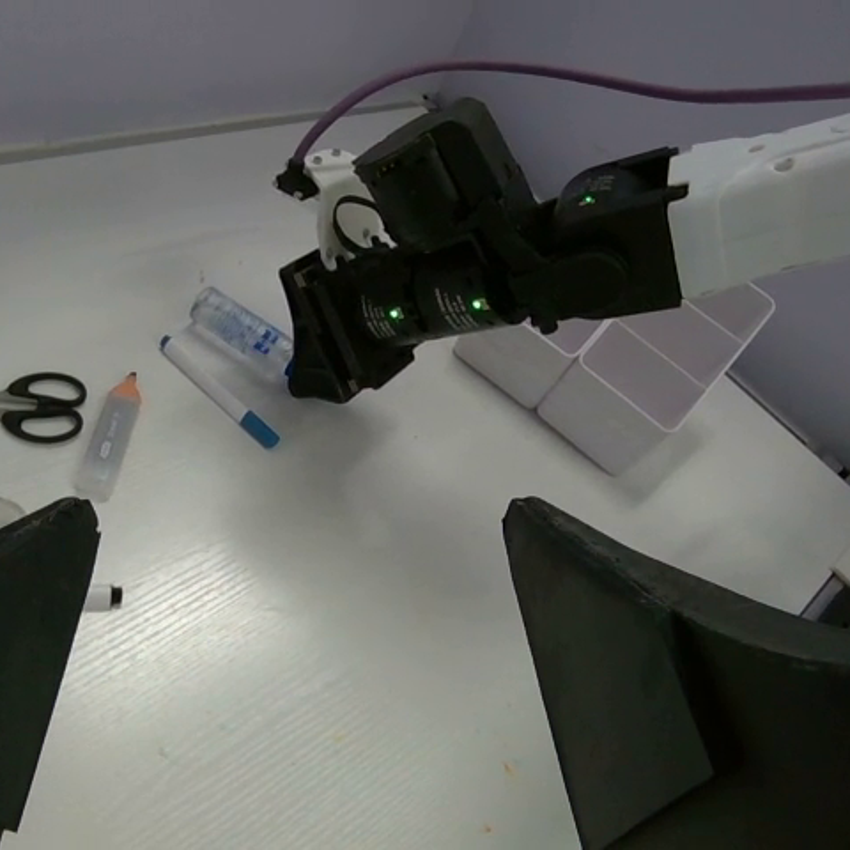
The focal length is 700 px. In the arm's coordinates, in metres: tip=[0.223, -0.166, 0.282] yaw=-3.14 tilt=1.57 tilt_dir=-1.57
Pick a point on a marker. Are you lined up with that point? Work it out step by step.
Marker: at (224, 392)
Going straight down, the gripper lands at: (176, 790)
Offset right in the picture ≈ -0.002 m
Offset up in the picture ≈ 0.267 m
Picture right, in the arm's axes = (cos(yaw), sin(yaw)) = (cos(-3.14), sin(-3.14)) = (-1.000, -0.002)
Picture up, in the arm's axes = (-sin(yaw), cos(yaw)) = (0.002, -1.000)
Move = offset right · picture right + offset up · picture up = -0.002 · (-1.000, -0.002) + 0.267 · (0.002, -1.000) = (0.003, -0.267) m
Goal = tip + move = (0.223, -0.166) + (0.003, -0.267) = (0.226, -0.433) m
Distance to move = √(0.003² + (-0.267)²) = 0.267 m
Lined up (within 0.02 m)? 0.267 ≥ 0.02, so no
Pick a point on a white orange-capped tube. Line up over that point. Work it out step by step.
White orange-capped tube: at (110, 438)
Going straight down, the gripper lands at: (176, 790)
Offset right in the picture ≈ -0.072 m
Offset up in the picture ≈ 0.207 m
Picture right, in the arm's axes = (cos(yaw), sin(yaw)) = (cos(-3.14), sin(-3.14)) = (-1.000, -0.002)
Picture up, in the arm's axes = (-sin(yaw), cos(yaw)) = (0.002, -1.000)
Move = offset right · picture right + offset up · picture up = -0.072 · (-1.000, -0.002) + 0.207 · (0.002, -1.000) = (0.072, -0.207) m
Goal = tip + move = (0.223, -0.166) + (0.072, -0.207) = (0.295, -0.373) m
Distance to move = √(0.072² + (-0.207)²) = 0.219 m
Already lined up (within 0.02 m)? 0.219 ≥ 0.02, so no
